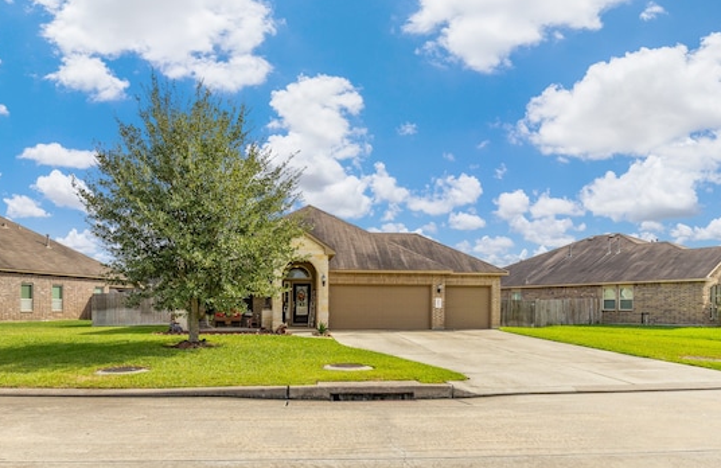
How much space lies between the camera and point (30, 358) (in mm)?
13499

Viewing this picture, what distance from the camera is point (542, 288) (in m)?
44.1

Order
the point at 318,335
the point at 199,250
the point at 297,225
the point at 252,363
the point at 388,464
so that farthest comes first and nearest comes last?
the point at 318,335 → the point at 297,225 → the point at 199,250 → the point at 252,363 → the point at 388,464

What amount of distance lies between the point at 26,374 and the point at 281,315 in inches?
535

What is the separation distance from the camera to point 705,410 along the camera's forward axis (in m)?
9.31

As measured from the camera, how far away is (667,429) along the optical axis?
7773 millimetres

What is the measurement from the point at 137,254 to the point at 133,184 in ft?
6.34

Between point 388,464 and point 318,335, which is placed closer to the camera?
point 388,464

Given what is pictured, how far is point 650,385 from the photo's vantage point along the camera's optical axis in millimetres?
11750

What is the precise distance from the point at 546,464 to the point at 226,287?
10.8 meters

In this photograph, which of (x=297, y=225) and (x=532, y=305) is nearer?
(x=297, y=225)

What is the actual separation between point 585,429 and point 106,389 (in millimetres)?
7465

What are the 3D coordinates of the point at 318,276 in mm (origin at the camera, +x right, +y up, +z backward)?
(-1852, -1843, -25510)

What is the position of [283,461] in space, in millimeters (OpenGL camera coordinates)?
(-763, -2244, -5766)

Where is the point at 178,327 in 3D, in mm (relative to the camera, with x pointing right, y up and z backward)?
(-7053, -3617, -22470)

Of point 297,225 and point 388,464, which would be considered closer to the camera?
point 388,464

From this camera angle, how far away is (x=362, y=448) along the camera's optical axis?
20.8ft

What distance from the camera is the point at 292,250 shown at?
1788 centimetres

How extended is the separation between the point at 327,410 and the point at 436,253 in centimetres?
2362

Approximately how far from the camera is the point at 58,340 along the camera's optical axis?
59.9 feet

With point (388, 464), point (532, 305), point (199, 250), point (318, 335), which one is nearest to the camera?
point (388, 464)

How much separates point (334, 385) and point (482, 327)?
70.4ft

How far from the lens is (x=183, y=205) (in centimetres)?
1524
